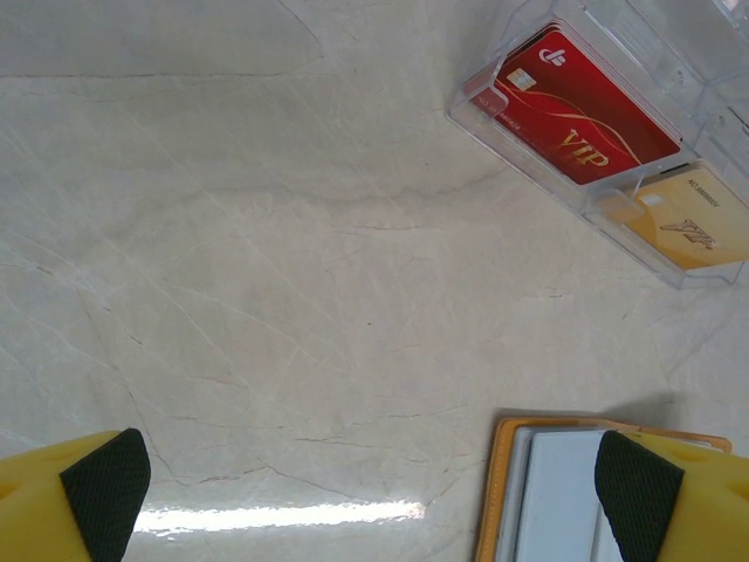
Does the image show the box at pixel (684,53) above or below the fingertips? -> Above.
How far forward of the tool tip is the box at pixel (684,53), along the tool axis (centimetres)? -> 24.4 centimetres.
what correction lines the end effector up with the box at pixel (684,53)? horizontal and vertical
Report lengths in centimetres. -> 19.4 centimetres right and 7.6 centimetres up.
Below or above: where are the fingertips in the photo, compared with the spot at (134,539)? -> Above.
